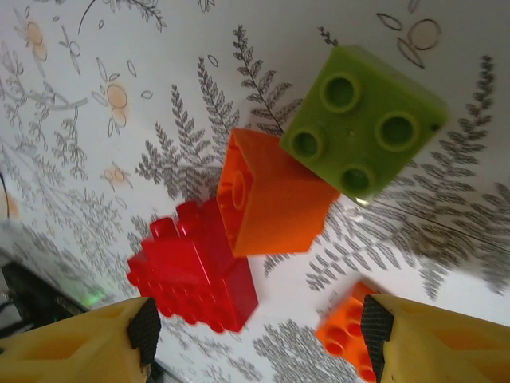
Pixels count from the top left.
Is the red brick at column 195, row 271 to the gripper's left or to its right?
Answer:
Left
am I lined up on the green brick at column 363, row 120 to within 0.027 meters
Answer:
No
L/R offset to the orange brick at column 275, row 195 from the tips in m?
Answer:
0.004 meters right
How far should I advance the hand so its fingertips are level with the red brick at column 195, row 271 in m?
Answer:
~0.024 meters
